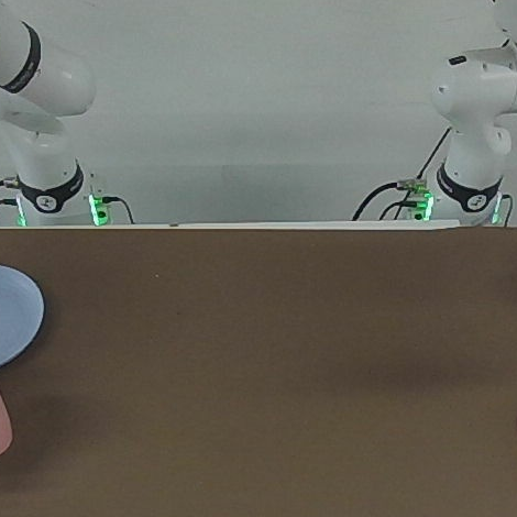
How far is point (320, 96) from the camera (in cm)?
173.2
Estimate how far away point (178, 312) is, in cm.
113.2
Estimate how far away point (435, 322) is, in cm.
113.0
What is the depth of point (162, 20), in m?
1.553
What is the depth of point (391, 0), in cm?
153.9
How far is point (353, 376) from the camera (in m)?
1.062
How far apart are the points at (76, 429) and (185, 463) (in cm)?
17.3
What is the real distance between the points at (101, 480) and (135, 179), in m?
1.195
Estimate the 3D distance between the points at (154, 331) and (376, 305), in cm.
37.6
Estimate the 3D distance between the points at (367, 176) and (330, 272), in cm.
86.6
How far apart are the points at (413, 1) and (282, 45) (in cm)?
31.3
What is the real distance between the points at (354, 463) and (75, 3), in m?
1.218
